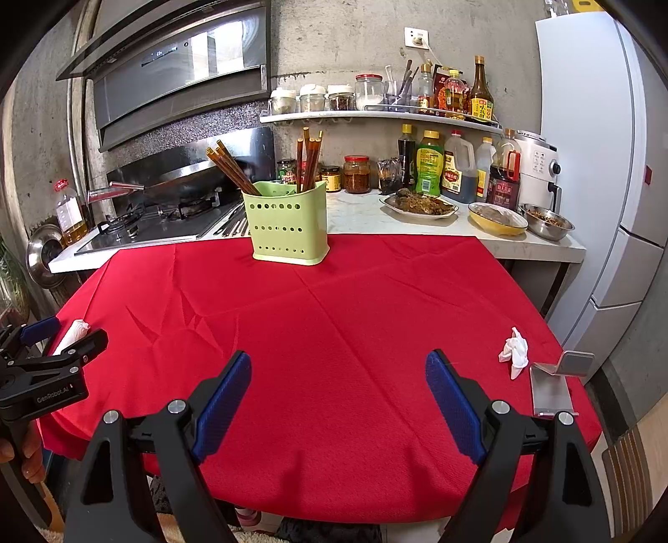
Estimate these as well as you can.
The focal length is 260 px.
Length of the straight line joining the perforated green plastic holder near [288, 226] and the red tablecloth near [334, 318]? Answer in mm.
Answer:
Somewhere around 182 mm.
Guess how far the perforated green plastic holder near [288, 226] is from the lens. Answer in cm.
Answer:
Depth: 42 cm.
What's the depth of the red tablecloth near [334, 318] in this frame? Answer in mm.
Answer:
Close to 343 mm.
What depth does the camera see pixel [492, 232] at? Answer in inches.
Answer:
About 22 in.
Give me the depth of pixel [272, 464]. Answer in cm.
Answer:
Roughly 18 cm from the viewpoint.
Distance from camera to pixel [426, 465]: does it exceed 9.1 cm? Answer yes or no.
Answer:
Yes.
